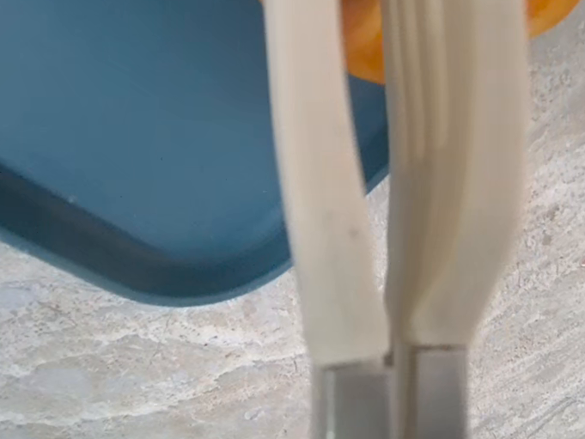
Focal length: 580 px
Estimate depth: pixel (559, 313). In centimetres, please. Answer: About 25.8 cm
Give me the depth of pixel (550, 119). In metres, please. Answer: About 0.187 m
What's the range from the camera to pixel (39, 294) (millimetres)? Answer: About 160 mm
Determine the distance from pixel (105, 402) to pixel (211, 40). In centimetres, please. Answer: About 11.2 cm
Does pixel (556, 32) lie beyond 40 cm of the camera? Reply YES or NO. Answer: NO
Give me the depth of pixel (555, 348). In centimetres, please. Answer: About 27.4 cm
